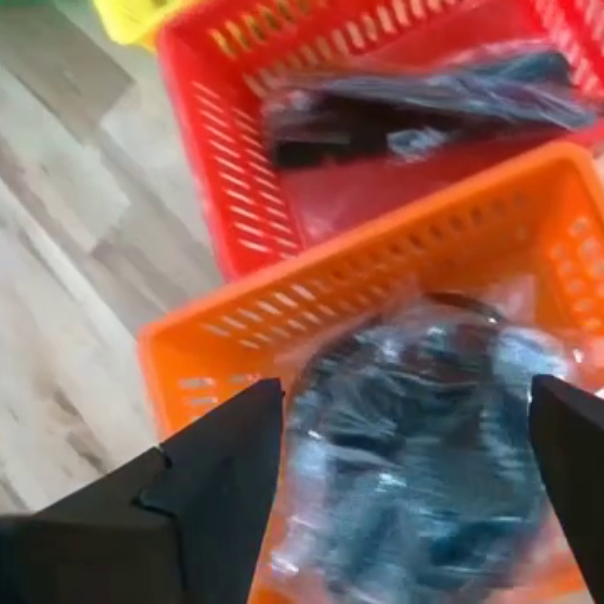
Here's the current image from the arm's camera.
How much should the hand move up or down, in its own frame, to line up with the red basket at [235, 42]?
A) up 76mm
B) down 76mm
A
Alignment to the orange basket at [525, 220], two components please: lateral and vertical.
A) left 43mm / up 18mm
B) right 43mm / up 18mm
B
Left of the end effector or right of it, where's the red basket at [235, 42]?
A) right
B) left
B
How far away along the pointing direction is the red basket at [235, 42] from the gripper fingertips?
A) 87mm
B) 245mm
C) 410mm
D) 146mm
D
